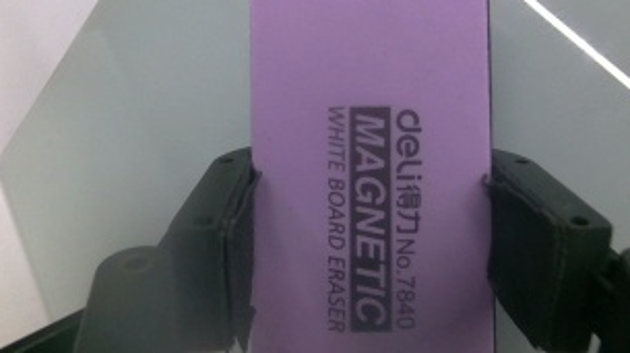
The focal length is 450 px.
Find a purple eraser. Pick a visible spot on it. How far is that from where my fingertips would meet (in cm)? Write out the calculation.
Where the fingertips would meet: pixel (363, 180), depth ≈ 11.2 cm
Purple eraser: pixel (372, 294), depth ≈ 7.8 cm
Ahead = object depth - fingertip depth = 7.8 - 11.2 = -3.4 cm
Right of the fingertips ≈ -0.1 cm
Down from the fingertips ≈ 1.8 cm
Distance = sqrt(ahead^2 + right^2 + down^2) = sqrt((-3.4)^2 + (-0.1)^2 + 1.8^2) = 3.8 cm
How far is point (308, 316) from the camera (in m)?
0.079
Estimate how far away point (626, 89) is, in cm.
10.6
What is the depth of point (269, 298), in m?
0.081
